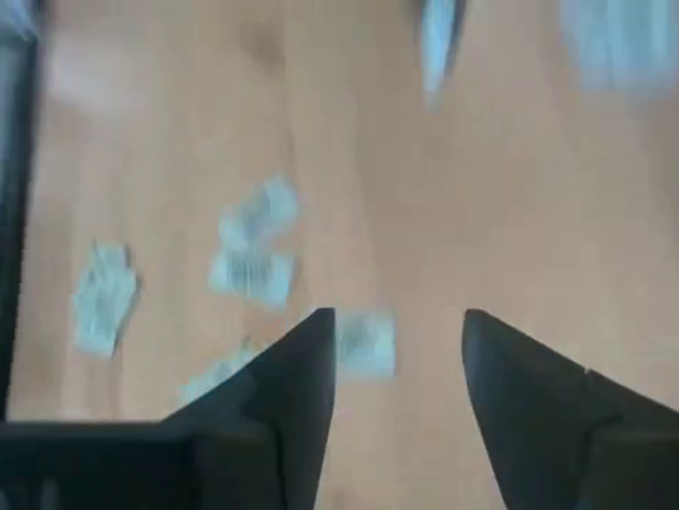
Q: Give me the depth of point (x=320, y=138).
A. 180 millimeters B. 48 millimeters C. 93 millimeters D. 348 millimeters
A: D
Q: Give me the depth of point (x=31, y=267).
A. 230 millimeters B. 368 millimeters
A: B
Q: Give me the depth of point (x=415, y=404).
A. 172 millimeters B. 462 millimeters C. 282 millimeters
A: C
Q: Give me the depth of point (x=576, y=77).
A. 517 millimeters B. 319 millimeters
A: B
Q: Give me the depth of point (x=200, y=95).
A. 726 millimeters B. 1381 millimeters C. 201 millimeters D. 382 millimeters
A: D
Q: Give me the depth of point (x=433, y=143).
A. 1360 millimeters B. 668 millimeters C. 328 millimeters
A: C
